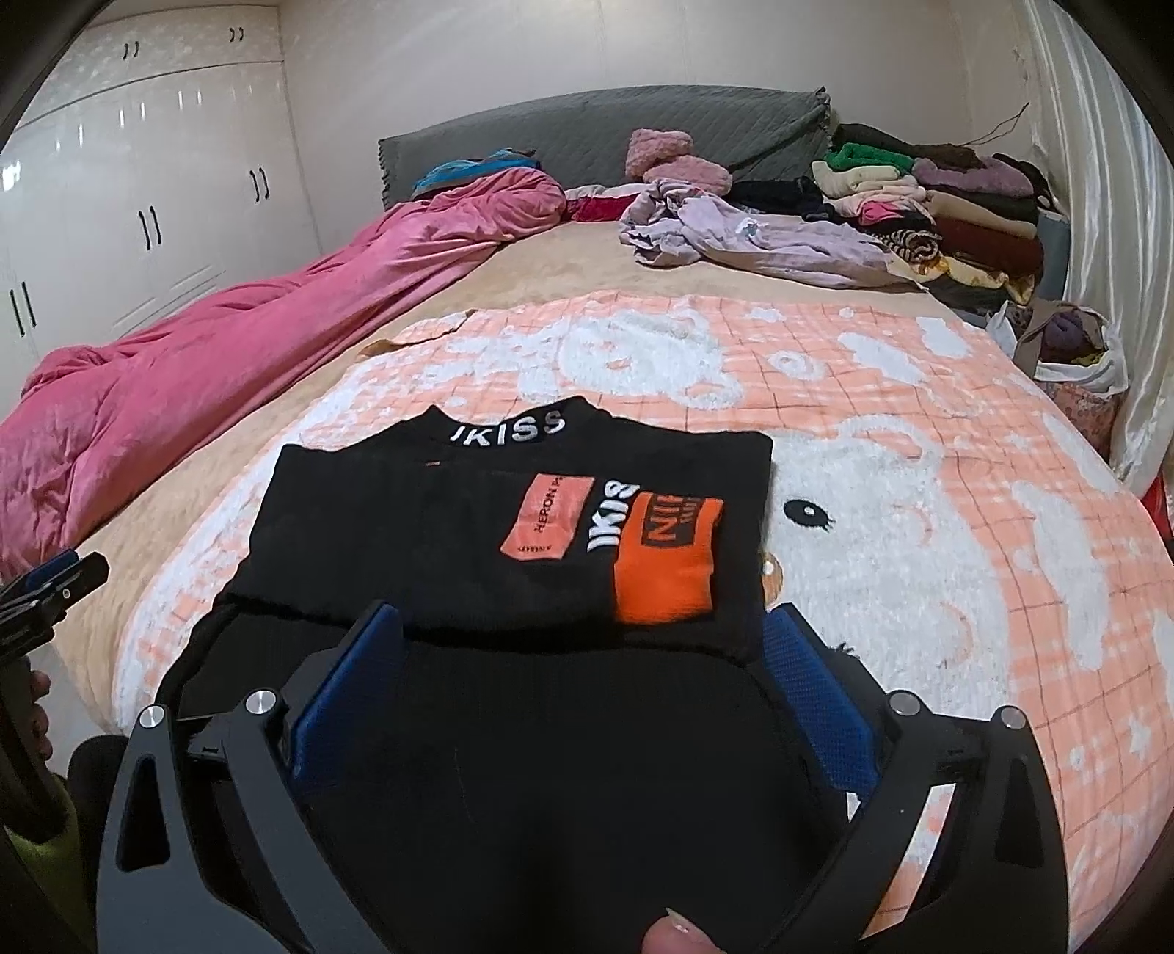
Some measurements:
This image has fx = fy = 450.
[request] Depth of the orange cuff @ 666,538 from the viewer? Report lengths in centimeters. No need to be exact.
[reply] 24 cm
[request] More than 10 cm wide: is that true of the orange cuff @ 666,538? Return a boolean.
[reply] False
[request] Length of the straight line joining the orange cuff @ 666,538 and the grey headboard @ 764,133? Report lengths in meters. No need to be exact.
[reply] 2.03 m
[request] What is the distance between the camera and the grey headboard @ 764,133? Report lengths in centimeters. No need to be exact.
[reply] 137 cm
